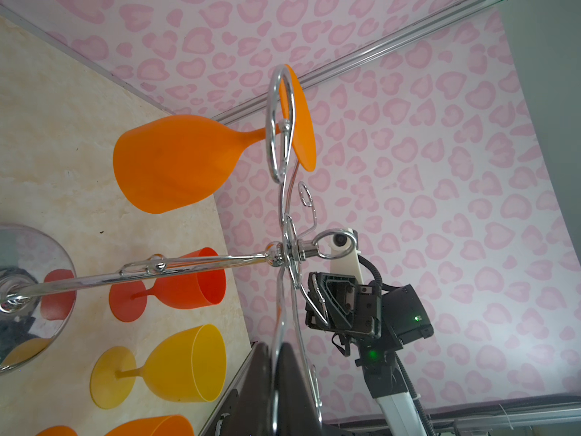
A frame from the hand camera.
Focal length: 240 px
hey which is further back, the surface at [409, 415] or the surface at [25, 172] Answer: the surface at [409, 415]
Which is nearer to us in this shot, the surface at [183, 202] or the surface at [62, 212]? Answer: the surface at [183, 202]
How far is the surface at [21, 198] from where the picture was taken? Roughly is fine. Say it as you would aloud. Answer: eleven inches
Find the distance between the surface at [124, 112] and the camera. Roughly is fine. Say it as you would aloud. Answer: twenty inches
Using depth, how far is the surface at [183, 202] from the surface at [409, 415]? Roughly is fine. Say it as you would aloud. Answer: eighteen inches
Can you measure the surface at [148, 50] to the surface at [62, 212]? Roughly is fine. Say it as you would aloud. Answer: fourteen inches
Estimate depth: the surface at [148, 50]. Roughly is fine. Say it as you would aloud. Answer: twenty inches
